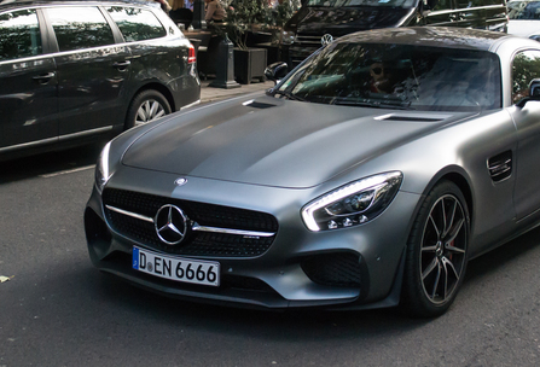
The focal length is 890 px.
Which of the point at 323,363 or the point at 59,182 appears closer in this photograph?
the point at 323,363

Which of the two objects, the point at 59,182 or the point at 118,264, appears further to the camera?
the point at 59,182

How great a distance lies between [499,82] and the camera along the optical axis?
5472 mm

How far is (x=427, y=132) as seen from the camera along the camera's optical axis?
4.78 meters

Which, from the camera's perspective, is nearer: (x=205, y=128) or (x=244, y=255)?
(x=244, y=255)

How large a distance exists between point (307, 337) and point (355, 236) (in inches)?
22.7

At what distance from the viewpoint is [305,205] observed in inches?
163

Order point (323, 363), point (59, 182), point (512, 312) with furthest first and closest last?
point (59, 182), point (512, 312), point (323, 363)

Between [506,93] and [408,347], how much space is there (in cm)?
196

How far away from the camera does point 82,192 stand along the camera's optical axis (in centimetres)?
757

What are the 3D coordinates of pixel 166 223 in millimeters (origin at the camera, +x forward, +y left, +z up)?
(4334, 507, -197)

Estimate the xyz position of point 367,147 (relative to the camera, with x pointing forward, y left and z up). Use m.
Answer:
(4.54, -0.50, 0.18)

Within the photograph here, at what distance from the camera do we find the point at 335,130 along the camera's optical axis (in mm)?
4827

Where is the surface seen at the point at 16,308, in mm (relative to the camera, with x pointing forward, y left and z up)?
(4705, 1342, -661)

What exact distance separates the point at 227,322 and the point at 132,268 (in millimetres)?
567

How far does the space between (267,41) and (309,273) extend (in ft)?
41.0

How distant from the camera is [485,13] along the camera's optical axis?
49.1 feet

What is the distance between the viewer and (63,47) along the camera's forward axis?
8311mm

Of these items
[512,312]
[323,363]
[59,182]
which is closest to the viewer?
[323,363]

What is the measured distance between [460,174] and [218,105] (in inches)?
69.2

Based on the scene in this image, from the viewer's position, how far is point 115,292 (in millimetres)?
4913

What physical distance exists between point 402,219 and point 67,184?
4422mm

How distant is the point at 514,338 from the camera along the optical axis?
4380 mm
